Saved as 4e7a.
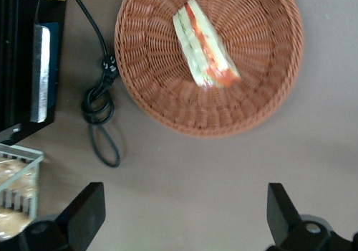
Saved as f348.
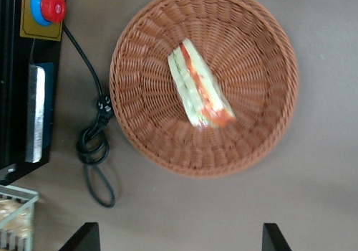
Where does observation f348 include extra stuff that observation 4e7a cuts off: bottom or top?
top
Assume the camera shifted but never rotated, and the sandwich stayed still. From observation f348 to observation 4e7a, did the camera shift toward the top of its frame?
no
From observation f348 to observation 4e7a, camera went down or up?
down
